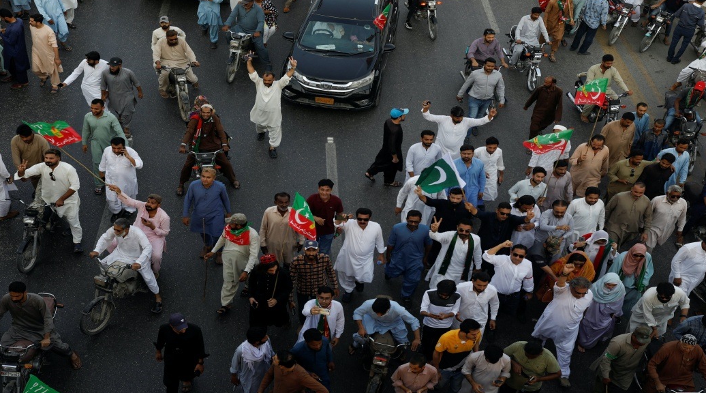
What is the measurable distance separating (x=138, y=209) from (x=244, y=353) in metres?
2.71

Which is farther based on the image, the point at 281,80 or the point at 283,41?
the point at 283,41

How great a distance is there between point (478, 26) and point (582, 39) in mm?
2278

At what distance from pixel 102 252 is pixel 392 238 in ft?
11.8

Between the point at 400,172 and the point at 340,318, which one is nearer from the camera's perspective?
the point at 340,318

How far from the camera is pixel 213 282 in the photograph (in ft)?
34.0

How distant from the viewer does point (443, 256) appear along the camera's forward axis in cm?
970

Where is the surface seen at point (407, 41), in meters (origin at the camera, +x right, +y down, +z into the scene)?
(1.12, -3.19, 16.45)

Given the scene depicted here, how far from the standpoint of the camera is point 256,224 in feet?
37.2

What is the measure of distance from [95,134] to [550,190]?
646 centimetres

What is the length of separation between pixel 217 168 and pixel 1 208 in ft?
9.70

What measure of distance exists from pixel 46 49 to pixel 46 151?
3.50 meters

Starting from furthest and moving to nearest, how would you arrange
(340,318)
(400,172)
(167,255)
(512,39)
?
1. (512,39)
2. (400,172)
3. (167,255)
4. (340,318)

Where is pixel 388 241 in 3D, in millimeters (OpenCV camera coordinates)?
(449, 560, 10014)

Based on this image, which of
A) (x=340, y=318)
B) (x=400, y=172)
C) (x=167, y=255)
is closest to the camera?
(x=340, y=318)

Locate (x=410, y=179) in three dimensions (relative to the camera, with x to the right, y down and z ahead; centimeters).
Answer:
(76, -23, 1058)

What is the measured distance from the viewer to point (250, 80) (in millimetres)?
14533

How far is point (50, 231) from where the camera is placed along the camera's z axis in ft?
34.6

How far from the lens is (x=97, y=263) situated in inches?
413

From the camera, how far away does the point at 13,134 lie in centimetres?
1253

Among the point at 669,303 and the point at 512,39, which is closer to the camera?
the point at 669,303

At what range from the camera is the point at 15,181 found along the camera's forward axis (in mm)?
11736

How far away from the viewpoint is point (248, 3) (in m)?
14.2
